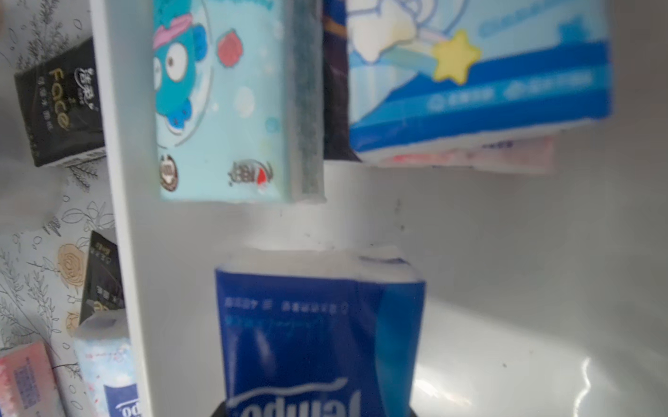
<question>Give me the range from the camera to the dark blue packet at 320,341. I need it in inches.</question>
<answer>Roughly 2.6 in.</answer>
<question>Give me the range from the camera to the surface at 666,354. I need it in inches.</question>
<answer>Roughly 4.6 in.</answer>
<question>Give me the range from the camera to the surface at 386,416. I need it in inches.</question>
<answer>Roughly 2.6 in.</answer>
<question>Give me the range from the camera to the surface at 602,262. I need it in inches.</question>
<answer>Roughly 4.6 in.</answer>
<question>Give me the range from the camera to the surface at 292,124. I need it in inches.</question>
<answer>Roughly 3.3 in.</answer>
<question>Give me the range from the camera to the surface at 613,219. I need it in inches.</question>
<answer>Roughly 4.6 in.</answer>
